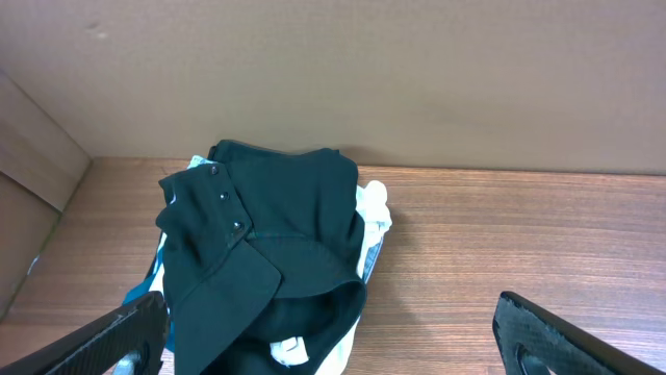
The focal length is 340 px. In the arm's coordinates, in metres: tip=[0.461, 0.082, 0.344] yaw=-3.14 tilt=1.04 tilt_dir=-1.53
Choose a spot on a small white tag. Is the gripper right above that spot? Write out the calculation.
Small white tag: pixel (287, 350)
Going straight down, the gripper lands: below the picture
Gap right in the picture ≈ -0.052 m
Gap up in the picture ≈ 0.020 m
Picture right, in the arm's axes = (cos(yaw), sin(yaw)) = (cos(-3.14), sin(-3.14)) = (-1.000, -0.002)
Picture up, in the arm's axes = (-sin(yaw), cos(yaw)) = (0.002, -1.000)
Move = gap right * picture right + gap up * picture up = -0.052 * (-1.000, -0.002) + 0.020 * (0.002, -1.000) = (0.052, -0.020) m
Target = tip + move = (0.461, 0.082) + (0.052, -0.020) = (0.513, 0.062) m
Distance to move = sqrt(0.052^2 + (-0.020)^2) = 0.056 m
Lined up (within 0.02 m)? 0.056 >= 0.02, so no
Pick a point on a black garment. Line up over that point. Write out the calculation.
Black garment: pixel (260, 223)
Going straight down, the gripper lands: below the picture
Gap right in the picture ≈ -0.080 m
Gap up in the picture ≈ 0.125 m
Picture right, in the arm's axes = (cos(yaw), sin(yaw)) = (cos(-3.14), sin(-3.14)) = (-1.000, -0.002)
Picture up, in the arm's axes = (-sin(yaw), cos(yaw)) = (0.002, -1.000)
Move = gap right * picture right + gap up * picture up = -0.080 * (-1.000, -0.002) + 0.125 * (0.002, -1.000) = (0.080, -0.125) m
Target = tip + move = (0.461, 0.082) + (0.080, -0.125) = (0.541, -0.043) m
Distance to move = sqrt(0.080^2 + (-0.125)^2) = 0.148 m
Lined up to begin with (within 0.02 m)? 0.148 >= 0.02, so no
